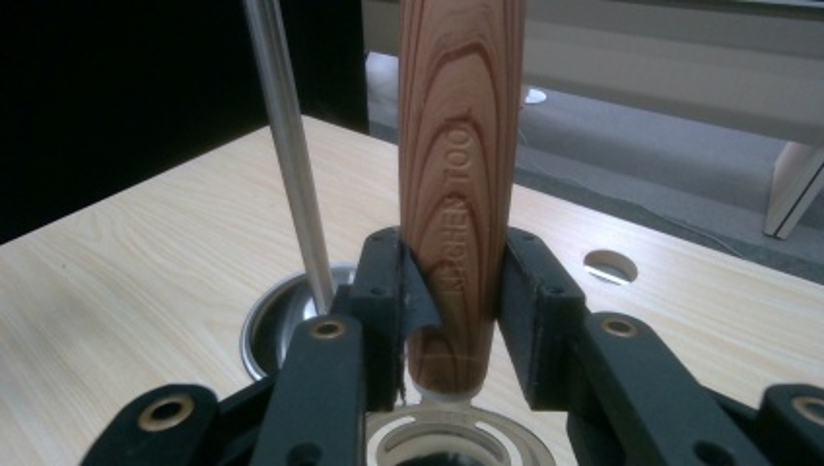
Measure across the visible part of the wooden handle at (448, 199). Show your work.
Physical size: about 2.3 cm
Edge pixels: (401, 198), (510, 201)
Size in pixels = sqrt((510 - 401)^2 + (201 - 198)^2) = 109 px
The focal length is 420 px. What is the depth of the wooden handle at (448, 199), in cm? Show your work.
Depth = focal length * physical size / size in pixels = 420 * 2.3 / 109 = 8.9 cm
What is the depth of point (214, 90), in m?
1.189
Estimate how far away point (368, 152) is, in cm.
58.5
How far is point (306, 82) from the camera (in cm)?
131.8
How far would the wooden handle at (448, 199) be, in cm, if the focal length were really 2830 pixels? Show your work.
Depth = focal length * physical size / size in pixels = 2830 * 2.3 / 109 = 59.7 cm
